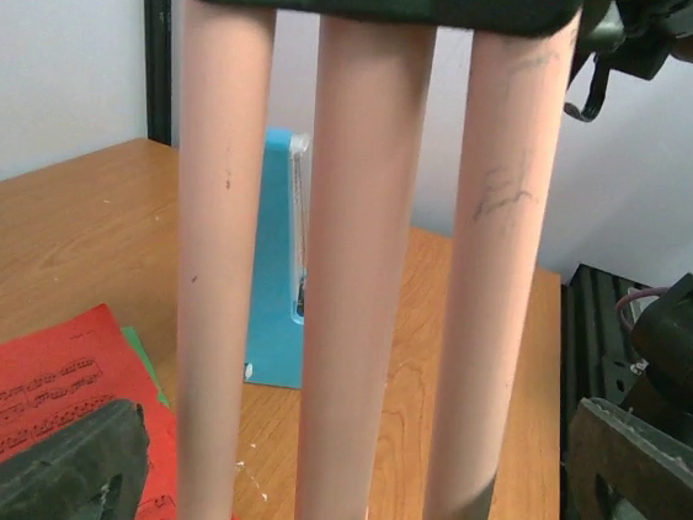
Check whether the distance from the camera to the surface at (x=347, y=279) exceeds 100 mm.
No
For the log: distance between the surface at (x=374, y=149) and the surface at (x=347, y=279)? Tell me briefly.
Estimated: 22 mm.
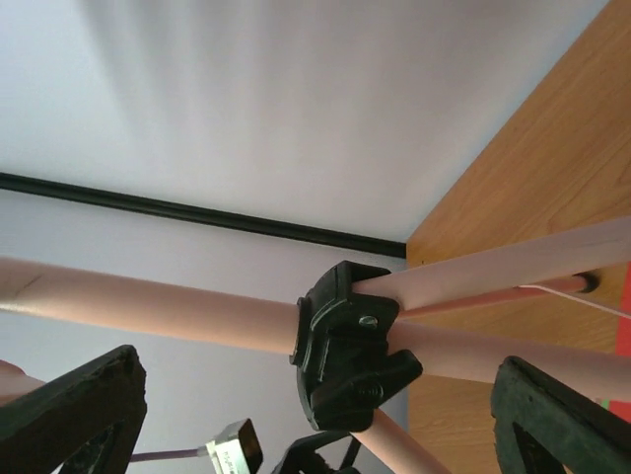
Check whether the distance from the camera to the surface at (x=549, y=357) exceeds 300 mm.
No
For the log: distance between the surface at (x=107, y=454) and the surface at (x=276, y=133)? Tell me briefly.
Estimated: 601 mm.
